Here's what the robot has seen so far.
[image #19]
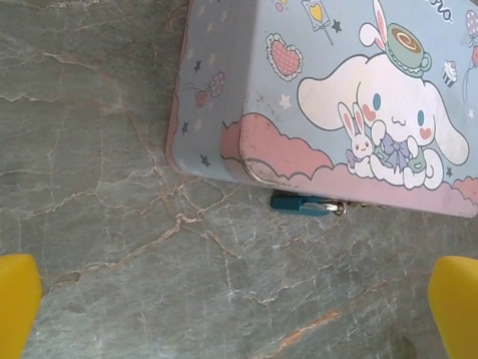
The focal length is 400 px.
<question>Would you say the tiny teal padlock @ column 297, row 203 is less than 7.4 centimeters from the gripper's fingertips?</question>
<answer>No.</answer>
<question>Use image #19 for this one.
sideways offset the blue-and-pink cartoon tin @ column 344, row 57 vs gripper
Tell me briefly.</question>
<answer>4.8 centimeters right, more or less.</answer>
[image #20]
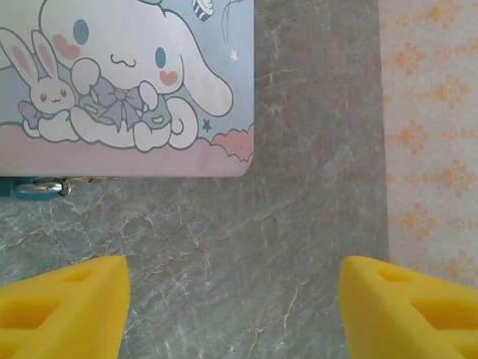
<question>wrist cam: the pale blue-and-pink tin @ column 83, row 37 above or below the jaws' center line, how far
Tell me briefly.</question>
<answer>Just 4.3 centimeters up.</answer>
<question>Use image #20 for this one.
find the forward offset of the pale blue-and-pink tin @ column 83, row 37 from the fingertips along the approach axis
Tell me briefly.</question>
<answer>Around 5.8 centimeters to go.</answer>
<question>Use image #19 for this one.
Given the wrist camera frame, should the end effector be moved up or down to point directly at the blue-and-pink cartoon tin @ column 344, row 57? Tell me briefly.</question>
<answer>In the picture, up.</answer>
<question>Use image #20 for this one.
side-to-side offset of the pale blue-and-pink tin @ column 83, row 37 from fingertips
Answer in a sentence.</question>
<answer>It's 4.9 centimeters left.</answer>
